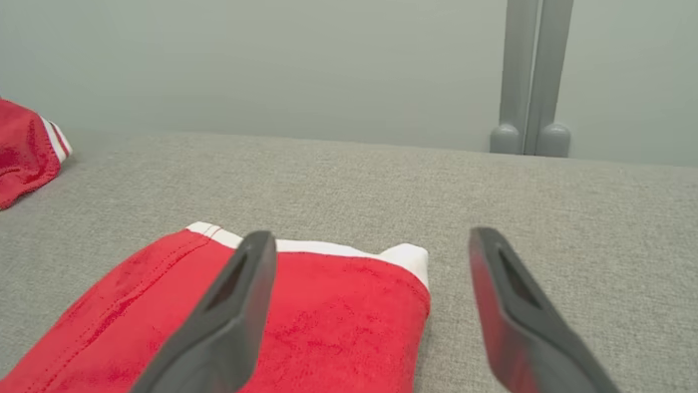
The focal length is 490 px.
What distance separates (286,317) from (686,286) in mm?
211

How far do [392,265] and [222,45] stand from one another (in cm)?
60.8

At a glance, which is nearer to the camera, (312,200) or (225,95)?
(312,200)

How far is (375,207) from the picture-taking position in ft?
1.116

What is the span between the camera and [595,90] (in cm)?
61.4

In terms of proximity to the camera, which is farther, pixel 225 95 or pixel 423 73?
pixel 225 95

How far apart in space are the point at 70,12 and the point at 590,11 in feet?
2.520

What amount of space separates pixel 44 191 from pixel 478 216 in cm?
35.2

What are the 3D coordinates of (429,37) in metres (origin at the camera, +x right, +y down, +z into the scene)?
(0.104, -0.205, 0.636)

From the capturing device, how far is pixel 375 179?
37.7 cm

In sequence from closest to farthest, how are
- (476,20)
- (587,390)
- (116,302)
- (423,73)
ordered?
(587,390) < (116,302) < (476,20) < (423,73)

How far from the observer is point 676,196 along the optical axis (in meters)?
0.327

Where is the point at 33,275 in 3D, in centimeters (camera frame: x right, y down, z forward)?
(-20.7, 5.2, 32.0)

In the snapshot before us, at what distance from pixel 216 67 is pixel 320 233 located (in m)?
0.530

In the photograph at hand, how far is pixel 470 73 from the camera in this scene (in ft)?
2.118

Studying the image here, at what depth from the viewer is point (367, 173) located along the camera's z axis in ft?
1.271

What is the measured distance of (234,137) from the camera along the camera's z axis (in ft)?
1.611

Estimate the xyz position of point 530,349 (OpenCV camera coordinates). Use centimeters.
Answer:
(2.9, 2.5, 7.8)

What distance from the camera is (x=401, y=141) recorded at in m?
0.737

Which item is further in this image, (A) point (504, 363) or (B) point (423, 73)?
(B) point (423, 73)

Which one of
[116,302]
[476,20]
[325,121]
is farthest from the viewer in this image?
[325,121]

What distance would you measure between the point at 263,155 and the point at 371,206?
13.7 centimetres

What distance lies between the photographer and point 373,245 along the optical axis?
0.305m
